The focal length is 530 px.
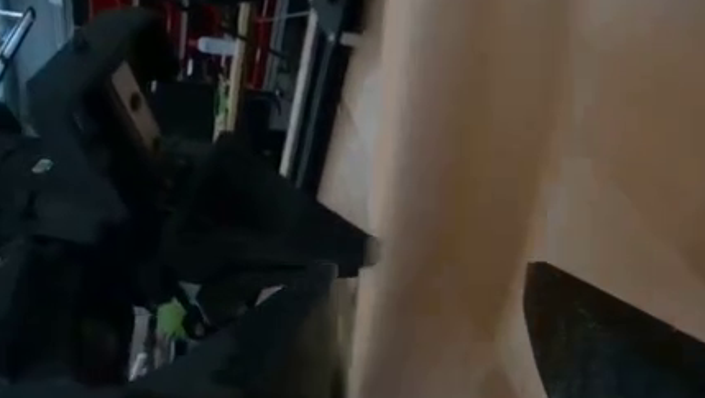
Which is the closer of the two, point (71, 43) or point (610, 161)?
point (71, 43)

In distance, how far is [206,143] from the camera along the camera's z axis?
0.226m

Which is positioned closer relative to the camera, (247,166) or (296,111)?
(247,166)

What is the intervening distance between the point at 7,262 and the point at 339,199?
354 millimetres

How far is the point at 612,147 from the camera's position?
0.200 metres

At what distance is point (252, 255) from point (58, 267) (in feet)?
0.224

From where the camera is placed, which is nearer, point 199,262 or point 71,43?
point 71,43

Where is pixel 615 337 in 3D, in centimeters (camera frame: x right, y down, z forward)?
(3.6, 1.9, 7.0)

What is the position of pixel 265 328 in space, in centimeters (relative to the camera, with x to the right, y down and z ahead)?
(-1.2, 1.8, 7.6)

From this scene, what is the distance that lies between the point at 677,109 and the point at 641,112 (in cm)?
1.5

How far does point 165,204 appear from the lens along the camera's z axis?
20.8 cm

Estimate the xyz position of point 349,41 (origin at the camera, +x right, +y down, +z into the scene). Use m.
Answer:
(-0.002, -0.146, 0.496)

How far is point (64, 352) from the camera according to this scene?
188 mm

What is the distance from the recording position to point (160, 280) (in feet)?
0.716

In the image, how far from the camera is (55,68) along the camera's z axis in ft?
0.546

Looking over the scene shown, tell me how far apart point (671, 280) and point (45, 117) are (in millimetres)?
204

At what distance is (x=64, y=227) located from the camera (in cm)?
21.1

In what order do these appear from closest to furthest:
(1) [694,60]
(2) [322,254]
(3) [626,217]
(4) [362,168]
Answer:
(1) [694,60], (3) [626,217], (2) [322,254], (4) [362,168]

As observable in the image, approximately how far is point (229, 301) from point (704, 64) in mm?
198

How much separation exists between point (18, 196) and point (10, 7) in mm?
4931

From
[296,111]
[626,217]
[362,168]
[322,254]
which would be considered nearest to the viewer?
[626,217]

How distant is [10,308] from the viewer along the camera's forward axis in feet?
0.606

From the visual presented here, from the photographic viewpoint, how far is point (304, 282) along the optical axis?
95 mm
